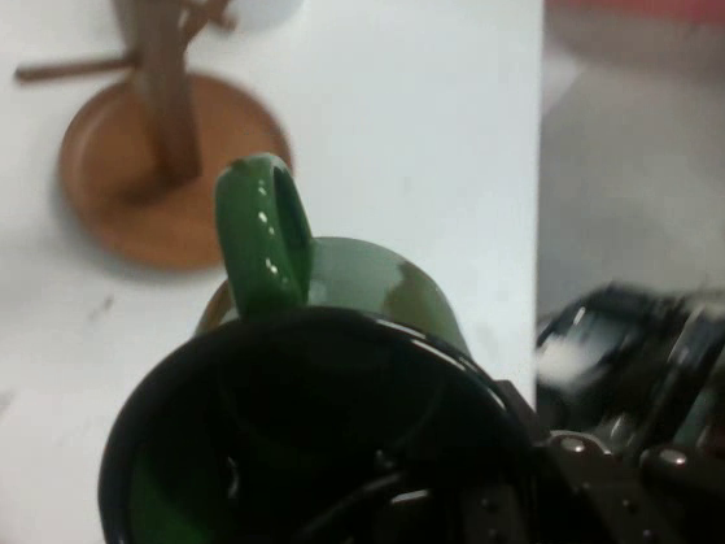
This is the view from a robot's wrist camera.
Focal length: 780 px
From where the picture was taken, the mug tree at (160, 139) is about 0.472 metres away.
Comparing how far pixel (83, 116) and pixel (724, 203) are from the camera, the nearer is pixel (83, 116).
Going straight from the mug tree at (160, 139) to pixel (625, 327) covers 0.631 metres.
The distance from the camera to pixel (407, 197) is 0.539 metres.
From the look of it, pixel (178, 168) is 0.495 metres from the camera.
The distance from the camera to pixel (9, 378) comes out to 0.458 metres.
